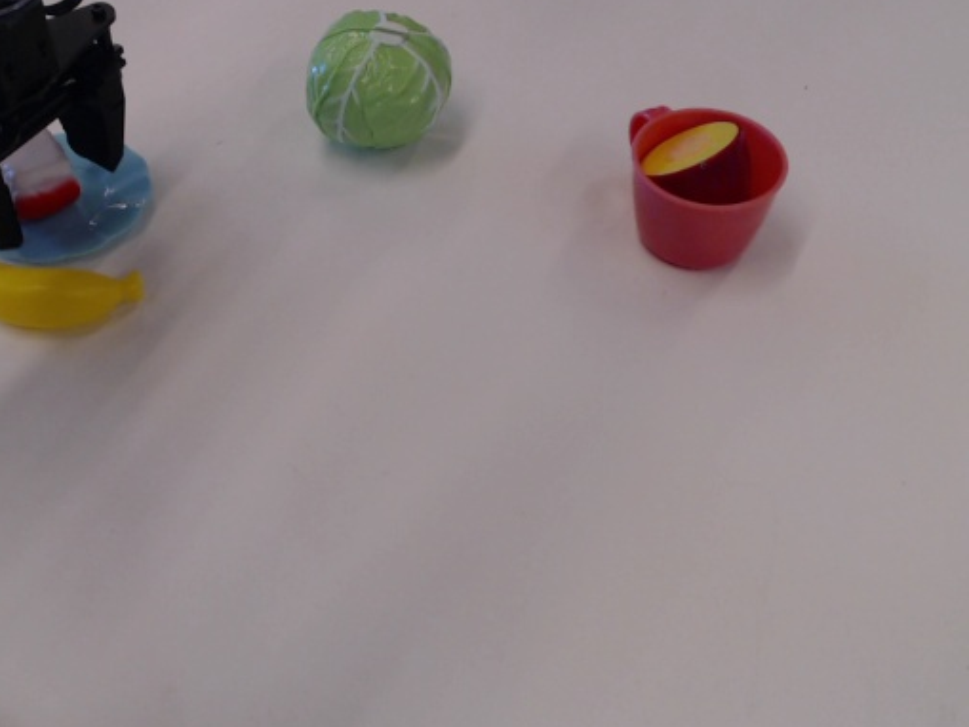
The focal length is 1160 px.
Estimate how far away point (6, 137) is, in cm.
44.1
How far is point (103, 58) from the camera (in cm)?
46.3
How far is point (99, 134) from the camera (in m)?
0.481
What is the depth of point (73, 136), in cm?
49.7
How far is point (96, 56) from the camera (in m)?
0.462
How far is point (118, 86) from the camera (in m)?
0.469
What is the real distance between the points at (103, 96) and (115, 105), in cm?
1.0
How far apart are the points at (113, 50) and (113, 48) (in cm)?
0.1
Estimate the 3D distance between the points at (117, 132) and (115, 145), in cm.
0.7
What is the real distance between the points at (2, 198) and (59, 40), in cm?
6.5
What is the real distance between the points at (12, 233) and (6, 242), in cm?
0.4
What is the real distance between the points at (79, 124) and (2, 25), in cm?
8.9
